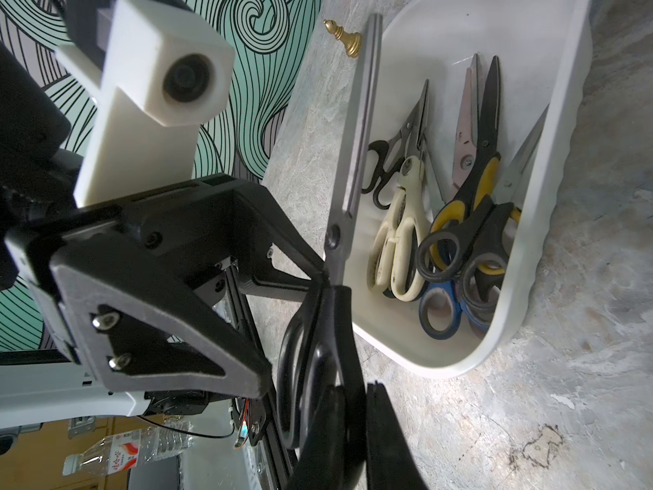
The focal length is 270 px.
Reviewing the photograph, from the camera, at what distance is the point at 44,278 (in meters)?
0.12

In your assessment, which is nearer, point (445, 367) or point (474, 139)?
point (445, 367)

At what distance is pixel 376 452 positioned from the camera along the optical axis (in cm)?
6.7

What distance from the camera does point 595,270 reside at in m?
0.14

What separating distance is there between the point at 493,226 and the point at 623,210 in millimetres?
65

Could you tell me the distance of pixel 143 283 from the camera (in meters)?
0.11

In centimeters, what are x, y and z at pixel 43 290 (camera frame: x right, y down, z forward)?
(-11.4, 1.7, 12.2)

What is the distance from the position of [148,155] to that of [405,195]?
18.7 cm

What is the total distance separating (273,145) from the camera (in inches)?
25.03

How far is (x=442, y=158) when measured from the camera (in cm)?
24.2

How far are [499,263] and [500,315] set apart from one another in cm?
4.5

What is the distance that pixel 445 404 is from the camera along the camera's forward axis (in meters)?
0.21

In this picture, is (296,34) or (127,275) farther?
(296,34)

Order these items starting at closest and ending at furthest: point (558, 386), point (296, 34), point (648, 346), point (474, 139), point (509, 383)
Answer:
1. point (648, 346)
2. point (558, 386)
3. point (509, 383)
4. point (474, 139)
5. point (296, 34)

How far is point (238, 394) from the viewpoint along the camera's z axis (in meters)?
0.11

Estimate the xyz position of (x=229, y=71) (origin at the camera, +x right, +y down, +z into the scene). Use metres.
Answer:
(-0.038, -0.064, 0.111)

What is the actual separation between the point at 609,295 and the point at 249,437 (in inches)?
19.19
